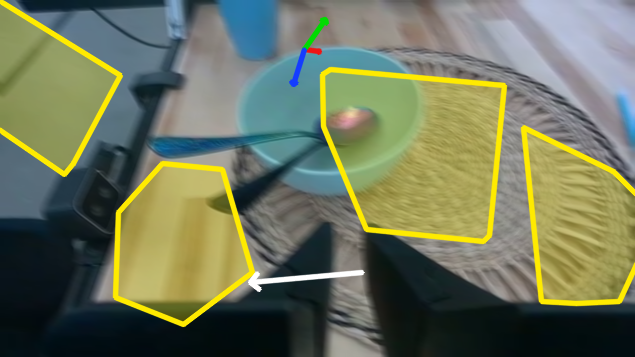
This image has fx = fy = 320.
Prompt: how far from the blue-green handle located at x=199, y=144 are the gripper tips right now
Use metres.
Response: From the end effector fingertips to the blue-green handle located at x=199, y=144 it is 0.142 meters.

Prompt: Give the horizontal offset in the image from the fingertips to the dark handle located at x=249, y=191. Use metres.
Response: Measured sideways from the fingers, the position of the dark handle located at x=249, y=191 is 0.049 meters to the left.

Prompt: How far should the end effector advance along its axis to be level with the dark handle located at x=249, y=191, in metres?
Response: The axial distance from the jaws to the dark handle located at x=249, y=191 is 0.068 meters.

